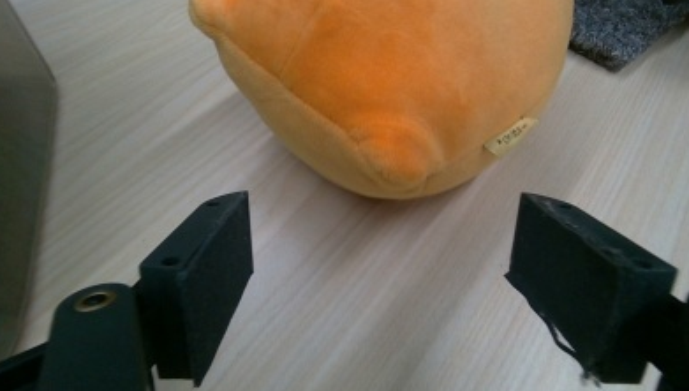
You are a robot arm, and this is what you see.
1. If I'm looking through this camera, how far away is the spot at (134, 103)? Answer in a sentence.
Relative to the camera, the spot at (134, 103) sits at a depth of 22.4 centimeters.
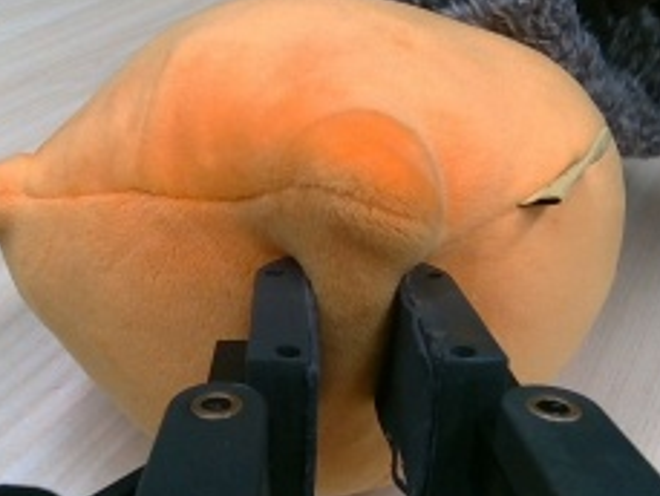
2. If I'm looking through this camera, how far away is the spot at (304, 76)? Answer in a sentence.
Relative to the camera, the spot at (304, 76) sits at a depth of 9.5 centimeters.
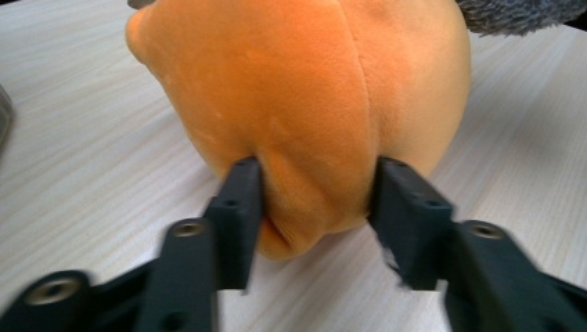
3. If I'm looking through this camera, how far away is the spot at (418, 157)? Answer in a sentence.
Relative to the camera, the spot at (418, 157) sits at a depth of 10.3 centimeters.
